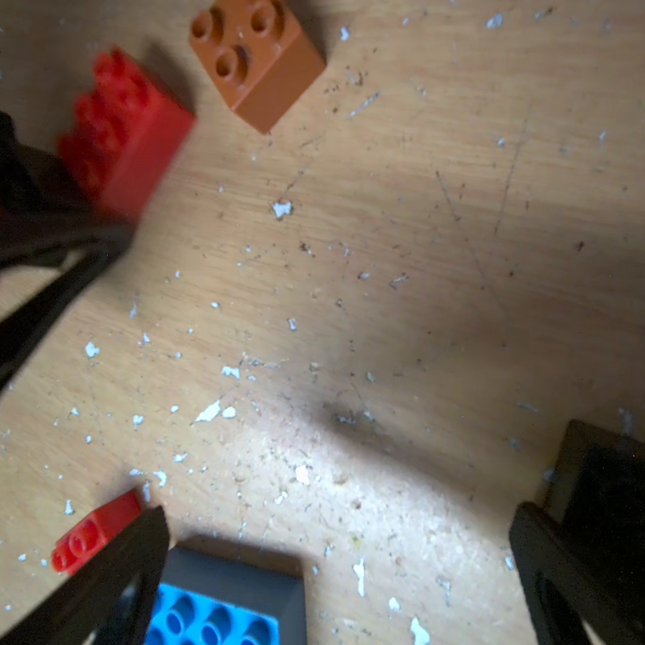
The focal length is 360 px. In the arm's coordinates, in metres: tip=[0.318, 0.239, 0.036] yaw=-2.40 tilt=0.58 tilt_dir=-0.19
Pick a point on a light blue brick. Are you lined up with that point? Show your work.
Light blue brick: pixel (216, 613)
Going straight down, the gripper lands at: (364, 477)
Offset right in the picture ≈ -0.048 m
Offset up in the picture ≈ -0.045 m
Picture right, in the arm's axes = (cos(yaw), sin(yaw)) = (cos(-2.40), sin(-2.40)) = (-0.737, -0.675)
Picture up, in the arm's axes = (-sin(yaw), cos(yaw)) = (0.675, -0.737)
Move = offset right * picture right + offset up * picture up = -0.048 * (-0.737, -0.675) + (-0.045) * (0.675, -0.737) = (0.005, 0.066) m
Goal = tip + move = (0.318, 0.239) + (0.005, 0.066) = (0.323, 0.305) m
Distance to move = sqrt(0.005^2 + 0.066^2) = 0.066 m
Lined up (within 0.02 m)? 0.066 >= 0.02, so no
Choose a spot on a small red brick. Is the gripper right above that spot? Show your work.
Small red brick: pixel (93, 536)
Going straight down, the gripper lands at: (364, 477)
Offset right in the picture ≈ -0.111 m
Offset up in the picture ≈ -0.034 m
Picture right, in the arm's axes = (cos(yaw), sin(yaw)) = (cos(-2.40), sin(-2.40)) = (-0.737, -0.675)
Picture up, in the arm's axes = (-sin(yaw), cos(yaw)) = (0.675, -0.737)
Move = offset right * picture right + offset up * picture up = -0.111 * (-0.737, -0.675) + (-0.034) * (0.675, -0.737) = (0.059, 0.100) m
Goal = tip + move = (0.318, 0.239) + (0.059, 0.100) = (0.377, 0.339) m
Distance to move = sqrt(0.059^2 + 0.100^2) = 0.116 m
Lined up (within 0.02 m)? 0.116 >= 0.02, so no
